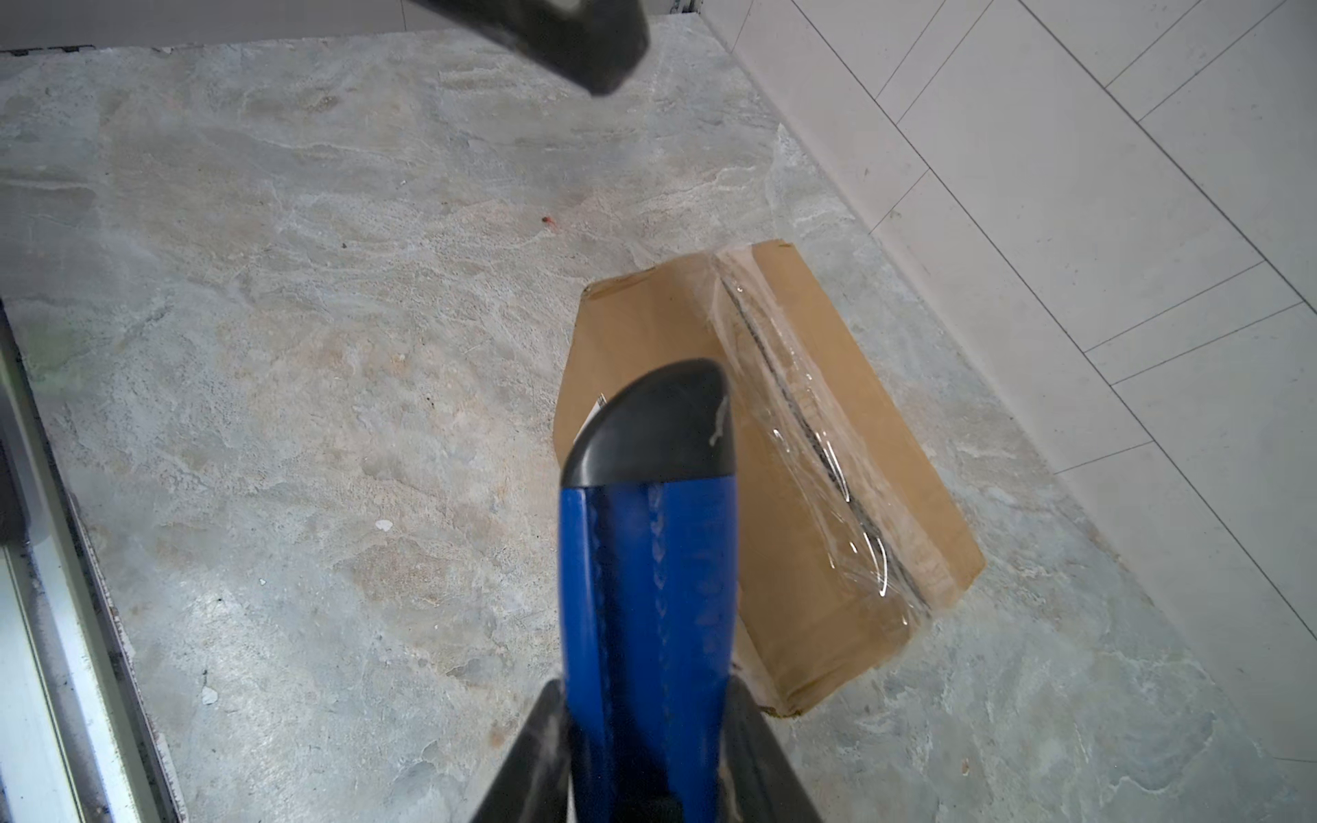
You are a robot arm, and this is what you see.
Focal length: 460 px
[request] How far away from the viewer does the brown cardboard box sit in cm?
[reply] 17.3 centimetres
